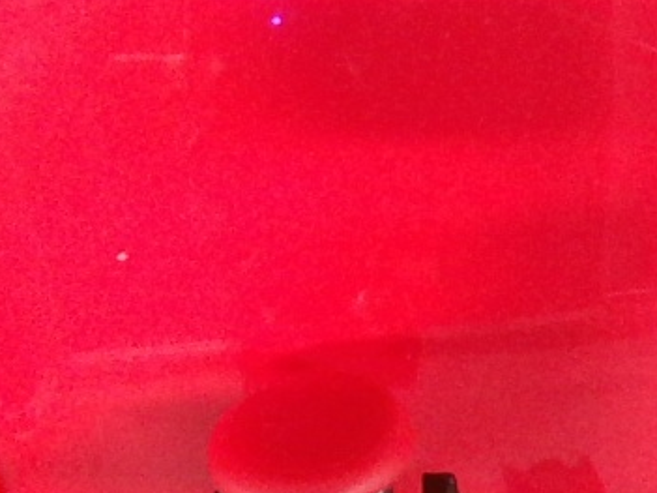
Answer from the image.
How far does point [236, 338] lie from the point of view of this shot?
16.5 cm.

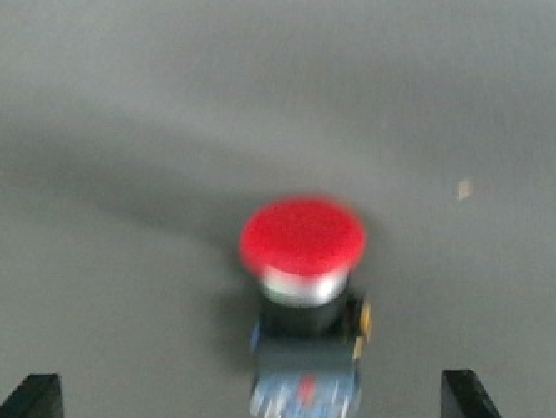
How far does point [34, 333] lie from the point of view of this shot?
24.9 cm.

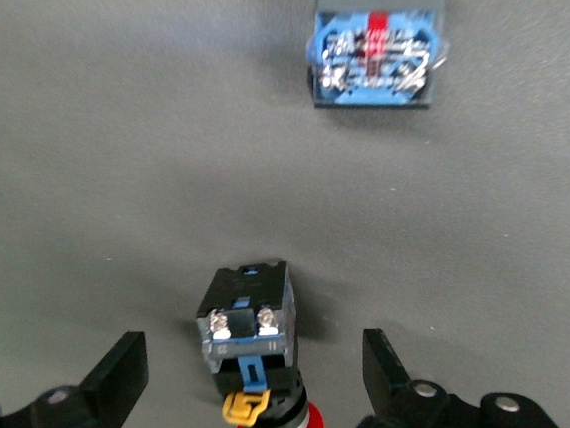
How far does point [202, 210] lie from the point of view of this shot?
14.7 cm.

